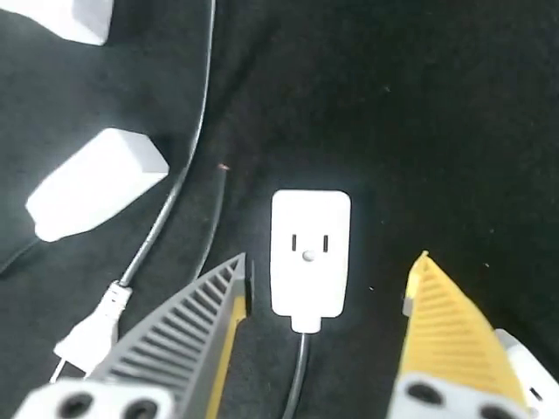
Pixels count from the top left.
how far away is the lone socket near (310, 249) from the camera in this shot
Use millimeters. Digits only. 137
Which has the larger depth value, the surface at (416, 313) or the surface at (521, 74)? surface at (521, 74)
What distance is the loose plug near (88, 335) from the camera at? Use millimeters. Digits only. 166
Estimate how far from the lens the surface at (377, 305) is. Use millimeters. Digits only. 167
depth of the surface at (309, 26)
Use millimeters. Digits only. 158
